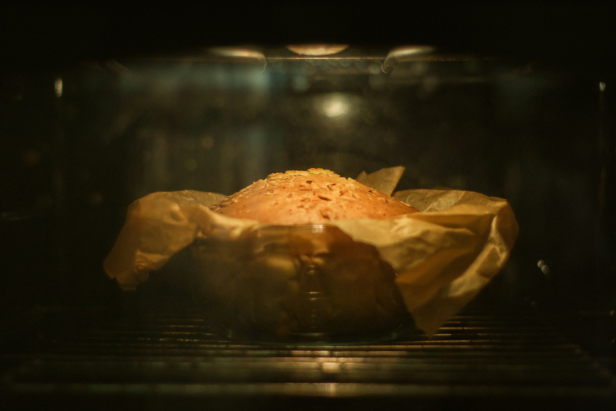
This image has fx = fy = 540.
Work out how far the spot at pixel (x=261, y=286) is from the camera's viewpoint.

49.8 centimetres.

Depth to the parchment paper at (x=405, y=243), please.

47.4 centimetres.

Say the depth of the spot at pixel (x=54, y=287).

64.0 centimetres.

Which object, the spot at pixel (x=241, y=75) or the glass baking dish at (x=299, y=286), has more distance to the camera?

The spot at pixel (x=241, y=75).

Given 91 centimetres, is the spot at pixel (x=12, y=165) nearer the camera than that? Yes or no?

Yes.

